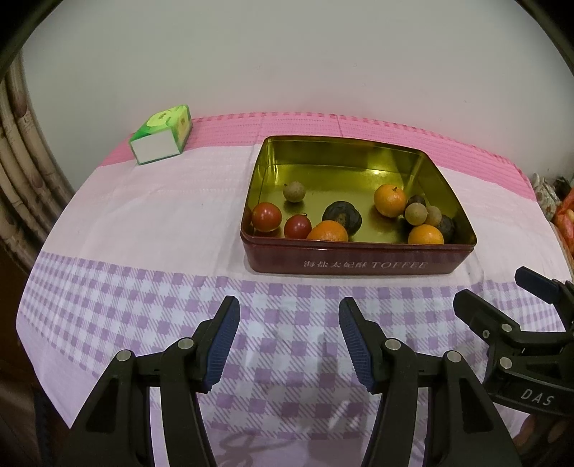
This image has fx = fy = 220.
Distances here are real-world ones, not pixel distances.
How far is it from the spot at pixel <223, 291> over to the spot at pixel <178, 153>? about 295 millimetres
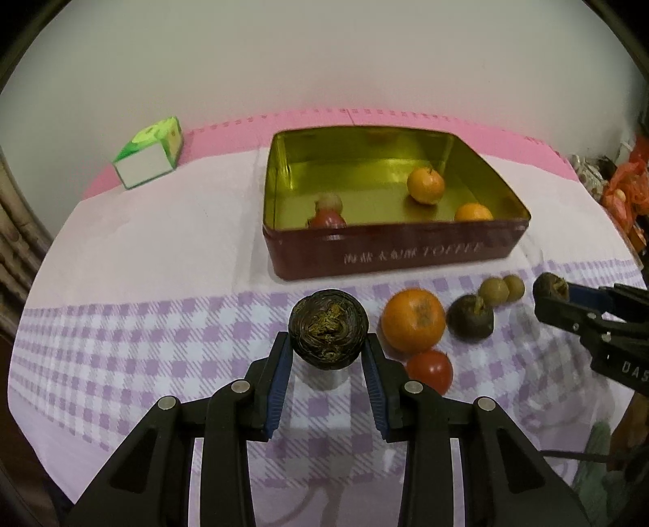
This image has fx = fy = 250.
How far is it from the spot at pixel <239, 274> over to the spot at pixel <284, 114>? about 372 millimetres
